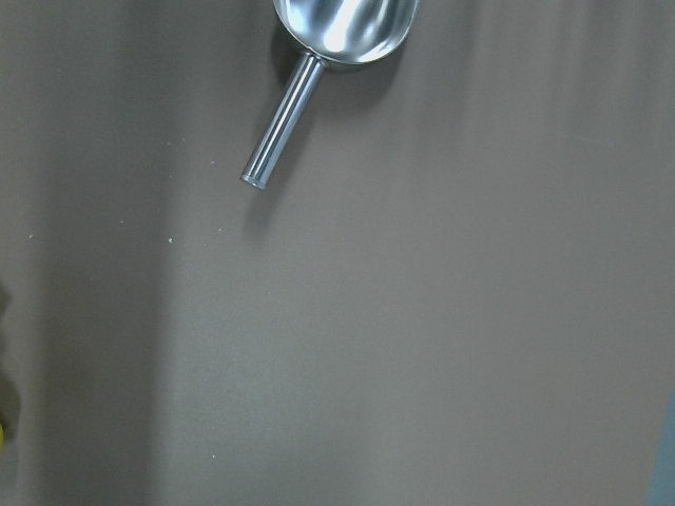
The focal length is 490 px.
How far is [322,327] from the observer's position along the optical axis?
0.390 m

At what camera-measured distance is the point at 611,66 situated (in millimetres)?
396

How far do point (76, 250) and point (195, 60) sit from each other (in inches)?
6.46

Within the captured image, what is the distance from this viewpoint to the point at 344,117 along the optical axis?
37.2cm

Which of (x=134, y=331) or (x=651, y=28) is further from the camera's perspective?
(x=651, y=28)

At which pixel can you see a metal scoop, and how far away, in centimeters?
(338,32), 34.0 centimeters

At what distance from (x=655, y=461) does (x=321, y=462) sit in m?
0.308

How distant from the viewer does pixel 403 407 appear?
0.407m

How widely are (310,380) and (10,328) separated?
227 mm

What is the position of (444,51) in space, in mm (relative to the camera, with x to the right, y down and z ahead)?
(82, -155, 376)

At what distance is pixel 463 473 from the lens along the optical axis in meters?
0.422

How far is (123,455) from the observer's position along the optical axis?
38.1cm

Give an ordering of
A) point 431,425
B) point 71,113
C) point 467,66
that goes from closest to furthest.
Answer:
point 71,113 → point 467,66 → point 431,425

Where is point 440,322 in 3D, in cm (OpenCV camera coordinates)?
(8.4, 5.8, 40.3)

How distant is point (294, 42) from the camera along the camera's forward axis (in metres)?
0.318

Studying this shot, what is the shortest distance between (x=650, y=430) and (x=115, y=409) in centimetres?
46.1

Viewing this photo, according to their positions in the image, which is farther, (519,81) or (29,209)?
(519,81)

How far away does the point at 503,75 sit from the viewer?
1.262 feet
